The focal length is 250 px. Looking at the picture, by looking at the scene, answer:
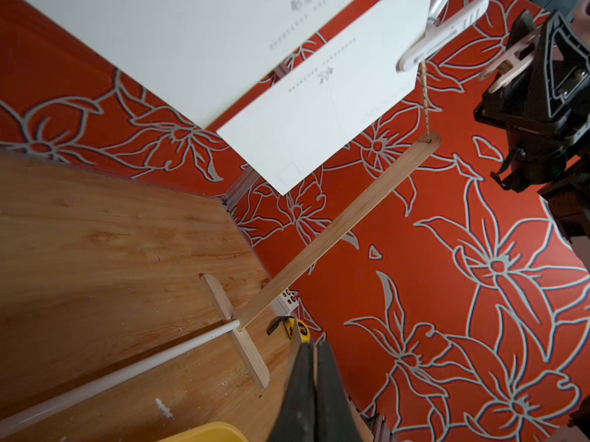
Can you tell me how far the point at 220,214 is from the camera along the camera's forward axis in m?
0.741

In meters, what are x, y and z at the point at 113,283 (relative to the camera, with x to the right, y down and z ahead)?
(-0.256, 0.083, 0.380)

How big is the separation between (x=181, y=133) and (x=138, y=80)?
0.549 meters

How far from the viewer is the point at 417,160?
0.339 m

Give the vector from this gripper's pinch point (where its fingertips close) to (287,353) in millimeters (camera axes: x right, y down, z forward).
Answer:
(-22, 217, 444)

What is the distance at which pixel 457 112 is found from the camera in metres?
0.595

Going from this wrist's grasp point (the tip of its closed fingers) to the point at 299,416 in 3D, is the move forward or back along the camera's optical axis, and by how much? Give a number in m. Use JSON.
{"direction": "back", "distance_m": 0.032}

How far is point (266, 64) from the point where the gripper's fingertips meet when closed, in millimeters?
125

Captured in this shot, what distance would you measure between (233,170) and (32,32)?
0.471m

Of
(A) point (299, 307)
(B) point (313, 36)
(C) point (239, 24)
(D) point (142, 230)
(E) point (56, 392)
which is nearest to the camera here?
(C) point (239, 24)

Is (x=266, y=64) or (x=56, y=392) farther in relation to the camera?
(x=56, y=392)

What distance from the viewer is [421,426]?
1.953 feet

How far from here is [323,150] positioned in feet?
0.649

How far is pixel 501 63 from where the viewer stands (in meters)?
0.203

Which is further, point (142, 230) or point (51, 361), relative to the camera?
point (142, 230)

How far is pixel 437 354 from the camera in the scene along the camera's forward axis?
1.928 feet

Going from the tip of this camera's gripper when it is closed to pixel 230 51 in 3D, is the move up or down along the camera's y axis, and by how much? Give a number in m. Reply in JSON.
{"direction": "up", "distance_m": 0.117}

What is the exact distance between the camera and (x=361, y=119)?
19.6 cm

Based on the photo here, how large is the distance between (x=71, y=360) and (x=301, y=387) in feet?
1.111

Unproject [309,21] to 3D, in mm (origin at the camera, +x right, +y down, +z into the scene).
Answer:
(7, -90, 116)

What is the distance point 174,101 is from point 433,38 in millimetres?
168

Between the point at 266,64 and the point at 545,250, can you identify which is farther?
the point at 545,250

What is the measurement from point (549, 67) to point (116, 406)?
0.524 m

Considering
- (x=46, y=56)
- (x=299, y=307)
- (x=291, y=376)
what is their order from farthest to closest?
(x=299, y=307) → (x=46, y=56) → (x=291, y=376)

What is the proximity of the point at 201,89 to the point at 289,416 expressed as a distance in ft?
0.399

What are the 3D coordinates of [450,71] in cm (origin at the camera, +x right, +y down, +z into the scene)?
(41.0, -37.0, 61.0)

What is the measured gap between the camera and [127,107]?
48.7 cm
